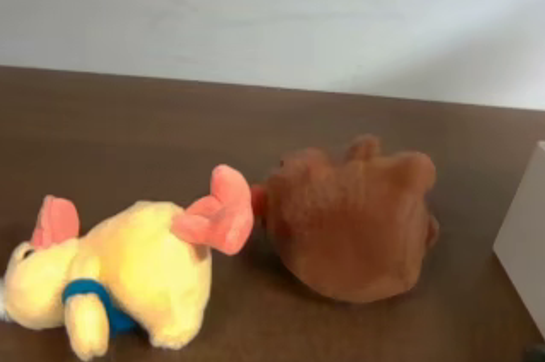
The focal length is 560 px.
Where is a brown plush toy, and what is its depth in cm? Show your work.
Position in the image: (345, 217)
Edges: (270, 241), (425, 205)
Size in pixels = √((425 − 270)² + (241 − 205)²) = 159 px
Physical size ≈ 9.7 cm
Depth = focal length × physical size / size in pixels = 560 × 9.7 / 159 = 34.2 cm
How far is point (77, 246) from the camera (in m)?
0.30
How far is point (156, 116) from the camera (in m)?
0.55
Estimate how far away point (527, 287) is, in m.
0.36
